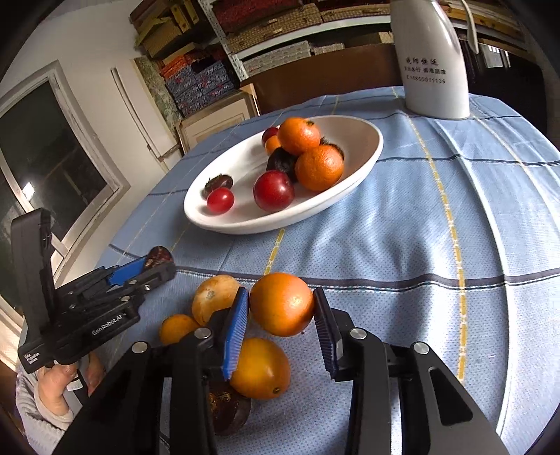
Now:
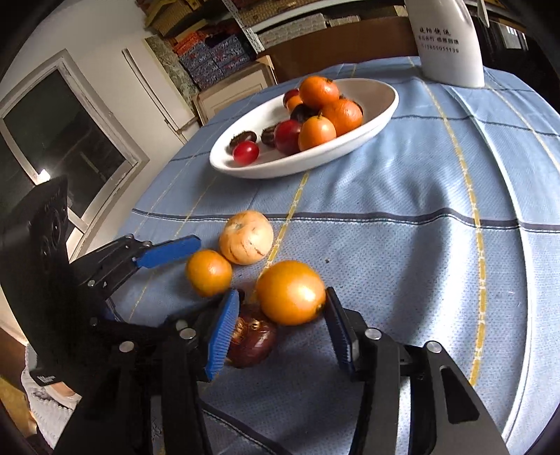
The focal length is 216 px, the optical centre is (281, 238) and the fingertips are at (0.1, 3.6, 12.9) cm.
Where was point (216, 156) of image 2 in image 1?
[190, 204]
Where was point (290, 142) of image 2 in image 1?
[266, 198]
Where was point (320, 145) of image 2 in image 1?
[297, 203]
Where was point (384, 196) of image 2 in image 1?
[363, 259]
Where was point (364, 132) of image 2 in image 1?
[345, 187]
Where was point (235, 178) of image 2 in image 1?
[209, 230]
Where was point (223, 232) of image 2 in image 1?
[195, 297]
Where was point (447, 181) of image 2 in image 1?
[431, 239]
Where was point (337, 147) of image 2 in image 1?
[316, 205]
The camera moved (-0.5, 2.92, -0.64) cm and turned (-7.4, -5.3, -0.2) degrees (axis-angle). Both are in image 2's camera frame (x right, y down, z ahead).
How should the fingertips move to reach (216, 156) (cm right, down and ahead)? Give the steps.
In image 1: (190, 204)
Lens distortion: too large to triangulate
Depth by eye ≈ 26.0 cm
Right of the camera ≈ -8.6 cm
Down from the camera ≈ -10.7 cm
Offset = (right, down, depth) − fingertips = (-8.6, -10.7, 26.0) − (0.1, 3.6, 12.9) = (-8.7, -14.3, 13.1) cm
Between the fingers? no
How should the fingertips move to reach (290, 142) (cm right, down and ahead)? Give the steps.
In image 1: (266, 198)
Lens distortion: too large to triangulate
Depth by eye ≈ 20.1 cm
Right of the camera ≈ 0.9 cm
Down from the camera ≈ -9.5 cm
Offset = (right, down, depth) − fingertips = (0.9, -9.5, 20.1) − (0.1, 3.6, 12.9) = (0.8, -13.1, 7.2) cm
Between the fingers? no
